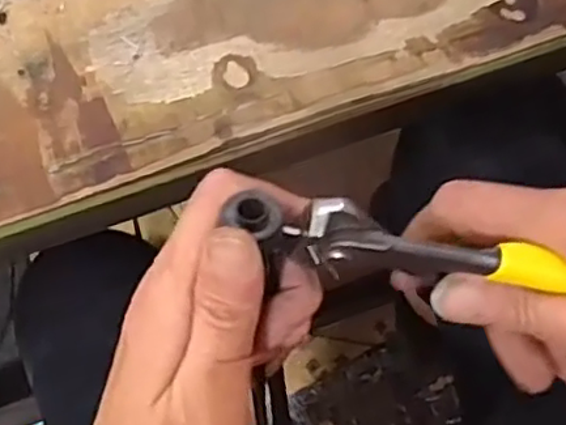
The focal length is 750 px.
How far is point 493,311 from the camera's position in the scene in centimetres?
24.2

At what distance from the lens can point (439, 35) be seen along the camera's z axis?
42.7 cm

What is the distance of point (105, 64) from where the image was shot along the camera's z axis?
16.59 inches

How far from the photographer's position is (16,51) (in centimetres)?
42.3

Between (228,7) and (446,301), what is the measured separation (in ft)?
0.849

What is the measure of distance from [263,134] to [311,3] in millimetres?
91

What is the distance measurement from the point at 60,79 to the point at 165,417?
253 millimetres

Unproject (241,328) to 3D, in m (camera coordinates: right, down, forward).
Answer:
(-0.013, 0.035, 0.230)

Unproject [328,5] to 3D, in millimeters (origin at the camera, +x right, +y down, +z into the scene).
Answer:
(27, -122, 436)

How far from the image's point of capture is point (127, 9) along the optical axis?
0.435m

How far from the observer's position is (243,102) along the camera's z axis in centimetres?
41.1

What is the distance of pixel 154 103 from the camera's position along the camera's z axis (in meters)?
0.412

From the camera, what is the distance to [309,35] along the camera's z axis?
428 millimetres

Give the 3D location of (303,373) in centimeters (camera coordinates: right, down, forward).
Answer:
(2.8, 22.3, 106.8)

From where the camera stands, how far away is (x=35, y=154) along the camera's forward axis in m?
0.401
